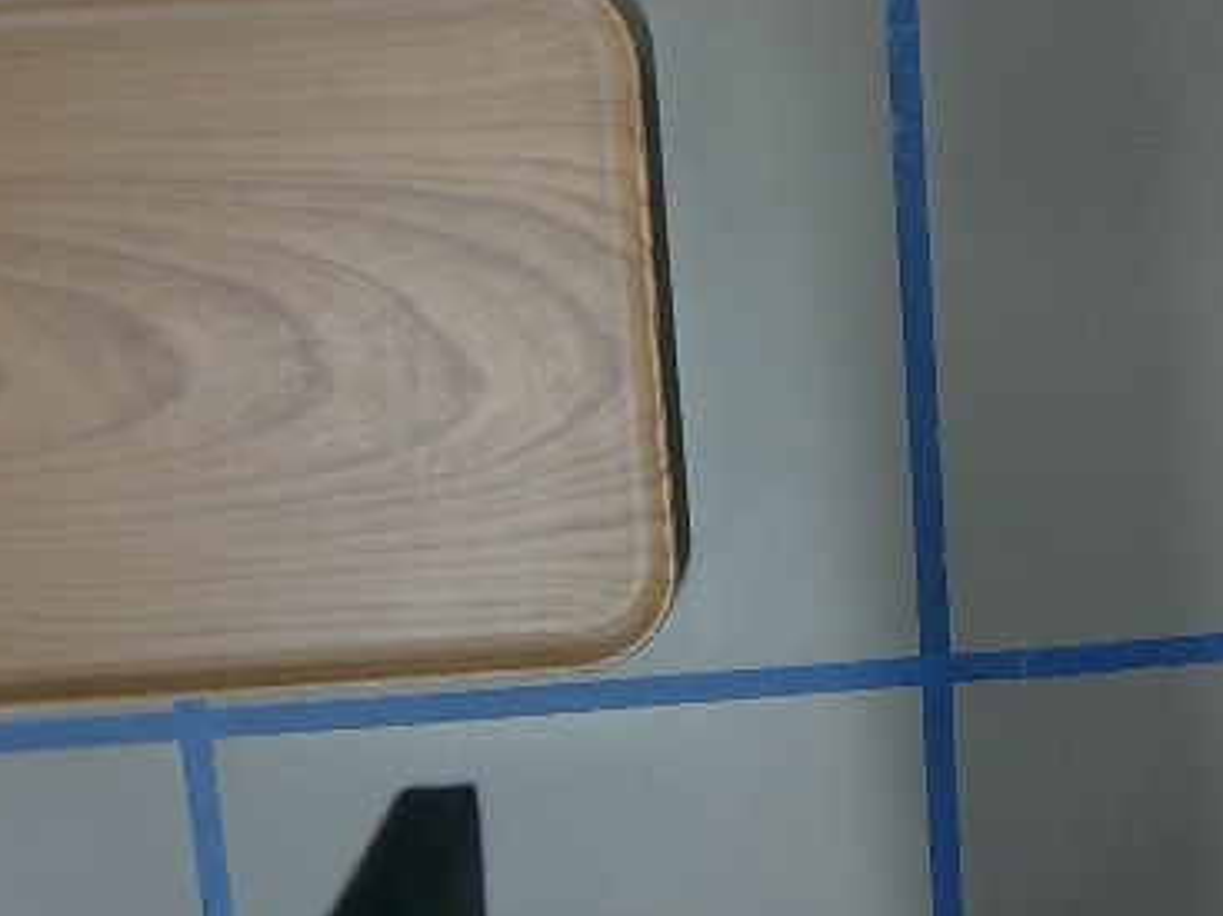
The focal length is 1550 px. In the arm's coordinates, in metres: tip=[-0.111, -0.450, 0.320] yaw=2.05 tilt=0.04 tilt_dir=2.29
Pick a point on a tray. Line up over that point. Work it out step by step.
Tray: pixel (208, 341)
Spot straight below the gripper: (829, 337)
Offset right in the image: about -0.196 m
Offset up in the image: about 0.005 m
Image right, in the arm's axes = (cos(yaw), sin(yaw)) = (cos(2.05), sin(2.05)) = (-0.461, 0.887)
Image up, in the arm's axes = (-sin(yaw), cos(yaw)) = (-0.887, -0.461)
Move = offset right * image right + offset up * image up = -0.196 * (-0.461, 0.887) + 0.005 * (-0.887, -0.461) = (0.086, -0.176) m
New position = tip + move = (-0.111, -0.450) + (0.086, -0.176) = (-0.025, -0.626) m
Distance to move = sqrt(0.086^2 + (-0.176)^2) = 0.196 m
Already lined up (within 0.02 m)? 0.196 >= 0.02, so no
